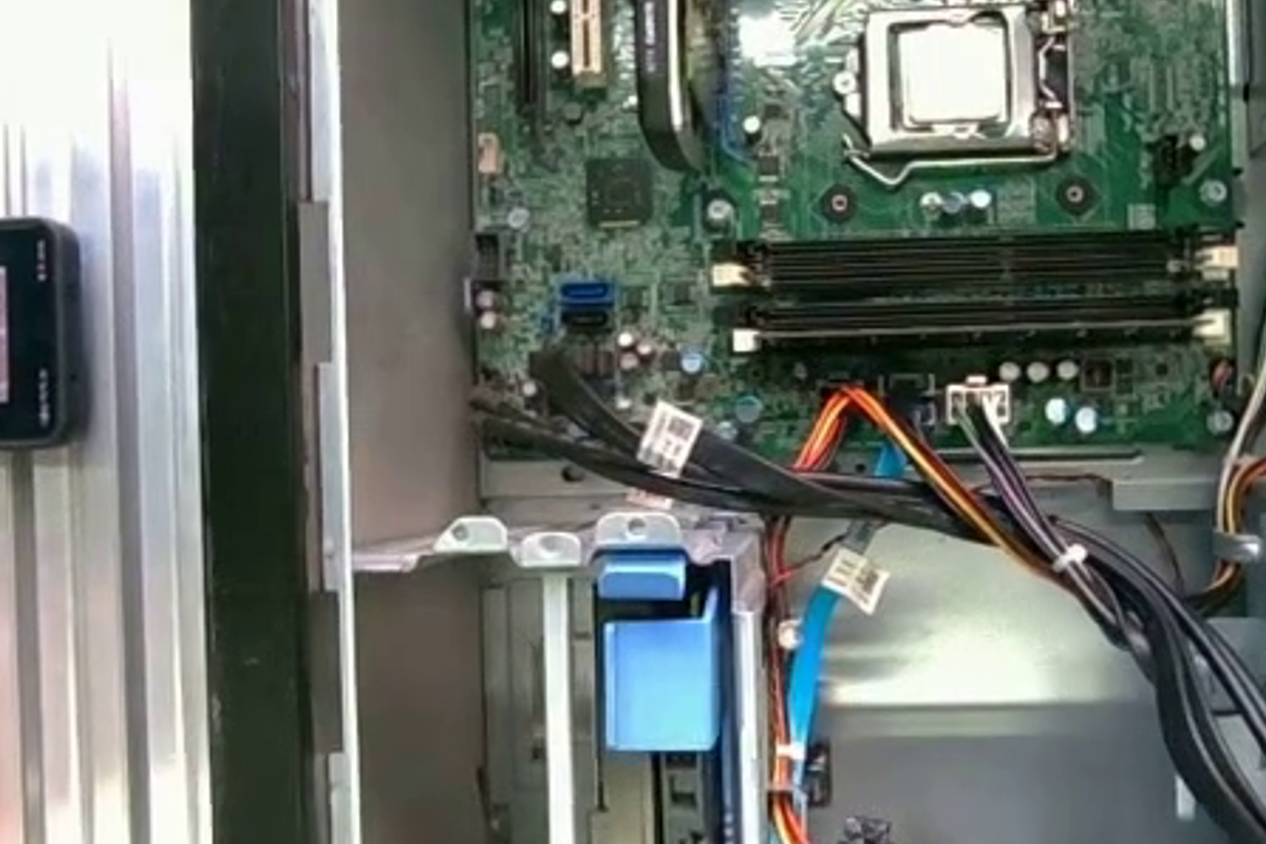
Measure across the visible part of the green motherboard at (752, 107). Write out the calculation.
Actual size ≈ 24.2 cm
Edges: (477, 111), (1228, 101)
Apparent size = √((1228 - 477)² + (111 - 101)²) = 751 px
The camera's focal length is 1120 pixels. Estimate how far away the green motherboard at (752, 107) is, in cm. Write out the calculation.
Depth = focal length · actual size / apparent size = 1120 · 24.2 / 751 = 36.1 cm
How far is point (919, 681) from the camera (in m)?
0.377
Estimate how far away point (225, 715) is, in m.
0.213
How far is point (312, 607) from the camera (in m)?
0.216
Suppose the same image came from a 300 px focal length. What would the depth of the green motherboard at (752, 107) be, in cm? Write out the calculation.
Depth = focal length · actual size / apparent size = 300 · 24.2 / 751 = 9.7 cm
